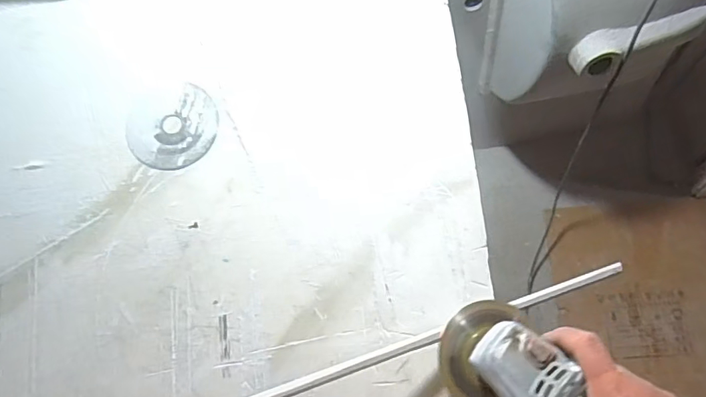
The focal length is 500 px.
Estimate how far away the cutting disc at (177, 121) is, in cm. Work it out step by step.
Edges: (125, 126), (218, 126)
True size: about 9.6 cm
Apparent size = 218 - 125 = 93 px
Depth = focal length * true size / apparent size = 500 * 9.6 / 93 = 51.6 cm
